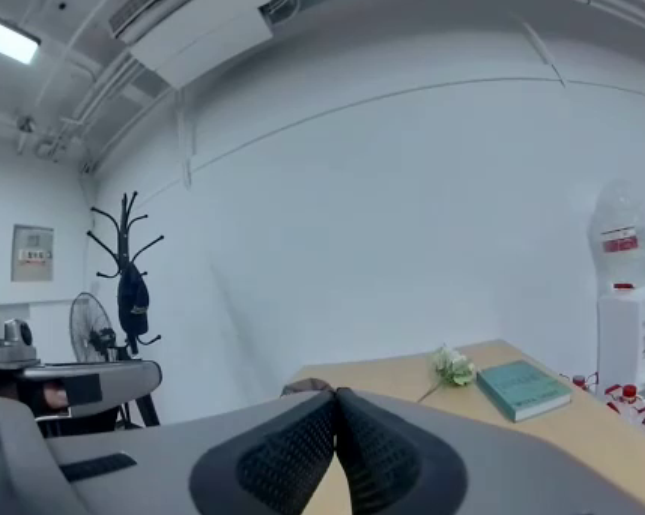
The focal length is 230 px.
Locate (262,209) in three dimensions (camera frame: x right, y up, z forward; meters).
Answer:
(-0.378, 0.306, 1.421)

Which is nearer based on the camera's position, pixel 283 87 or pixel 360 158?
pixel 360 158

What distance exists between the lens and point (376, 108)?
126.1 cm

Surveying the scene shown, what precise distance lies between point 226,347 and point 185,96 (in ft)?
7.509

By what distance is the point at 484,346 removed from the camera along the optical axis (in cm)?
92.0

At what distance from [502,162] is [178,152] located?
2.366 m

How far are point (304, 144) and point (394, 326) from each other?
1200mm

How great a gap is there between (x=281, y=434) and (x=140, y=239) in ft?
7.973

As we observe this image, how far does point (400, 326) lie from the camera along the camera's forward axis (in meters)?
1.119

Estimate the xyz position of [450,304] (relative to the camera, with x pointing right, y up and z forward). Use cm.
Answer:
(64.9, -22.9, 105.4)

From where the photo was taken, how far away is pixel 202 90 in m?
1.784

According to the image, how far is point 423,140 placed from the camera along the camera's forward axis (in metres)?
1.167

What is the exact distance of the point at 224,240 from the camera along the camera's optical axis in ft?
4.894

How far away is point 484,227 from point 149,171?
270.0 cm

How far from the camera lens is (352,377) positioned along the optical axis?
0.949 metres

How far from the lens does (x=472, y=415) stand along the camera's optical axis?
18.10 inches

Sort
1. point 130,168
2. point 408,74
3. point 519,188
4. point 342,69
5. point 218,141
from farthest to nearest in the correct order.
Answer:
point 130,168 → point 218,141 → point 342,69 → point 408,74 → point 519,188

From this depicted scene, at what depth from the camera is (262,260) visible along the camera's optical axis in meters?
1.390

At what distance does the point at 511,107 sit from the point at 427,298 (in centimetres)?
128.7

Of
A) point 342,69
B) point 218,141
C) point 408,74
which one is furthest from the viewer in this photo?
point 218,141

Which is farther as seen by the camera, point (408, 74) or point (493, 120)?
point (408, 74)

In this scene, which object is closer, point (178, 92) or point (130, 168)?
point (178, 92)

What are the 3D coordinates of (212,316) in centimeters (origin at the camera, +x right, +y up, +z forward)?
(-76.5, -39.7, 147.8)
